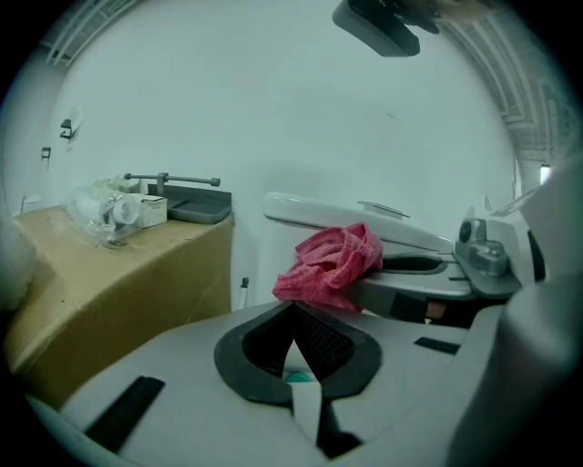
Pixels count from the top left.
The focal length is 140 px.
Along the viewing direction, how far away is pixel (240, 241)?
Pixel (240, 241) has a depth from the camera of 35.6 cm.
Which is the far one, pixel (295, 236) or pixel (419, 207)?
Between pixel (295, 236) and pixel (419, 207), the object deeper in the scene is pixel (419, 207).
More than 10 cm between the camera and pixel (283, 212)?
Yep
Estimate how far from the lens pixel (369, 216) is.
From where the picture was taken, pixel (369, 216) is about 14.1 cm away.
